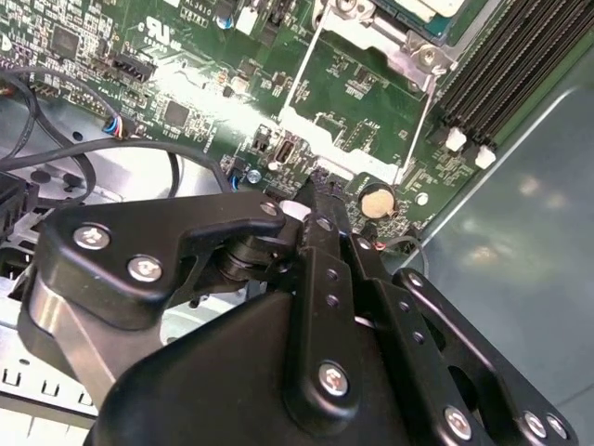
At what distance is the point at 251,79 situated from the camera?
184 millimetres

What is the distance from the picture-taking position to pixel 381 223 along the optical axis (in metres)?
0.232

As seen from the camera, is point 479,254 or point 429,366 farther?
point 479,254

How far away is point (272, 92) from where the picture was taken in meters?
0.187

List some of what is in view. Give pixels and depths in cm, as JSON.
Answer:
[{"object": "round coin cell battery", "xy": [376, 201], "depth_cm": 21.6}, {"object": "cpu cover", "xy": [376, 39], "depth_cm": 16.6}]

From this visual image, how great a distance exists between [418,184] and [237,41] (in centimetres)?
12.6

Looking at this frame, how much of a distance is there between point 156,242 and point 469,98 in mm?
172

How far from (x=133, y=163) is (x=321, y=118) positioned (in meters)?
0.118

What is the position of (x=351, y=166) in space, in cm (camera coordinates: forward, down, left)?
(15.8, -2.3, -2.4)

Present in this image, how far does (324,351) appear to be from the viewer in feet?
0.220

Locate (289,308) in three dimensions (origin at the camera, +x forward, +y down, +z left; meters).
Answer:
(0.082, 0.020, 0.001)

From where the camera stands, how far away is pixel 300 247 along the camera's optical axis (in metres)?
0.110

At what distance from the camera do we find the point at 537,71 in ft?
0.588

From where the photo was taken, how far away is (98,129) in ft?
0.693

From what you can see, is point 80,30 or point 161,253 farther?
point 80,30

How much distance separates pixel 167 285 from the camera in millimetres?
69

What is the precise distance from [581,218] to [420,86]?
0.300 ft

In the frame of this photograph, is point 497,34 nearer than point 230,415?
No
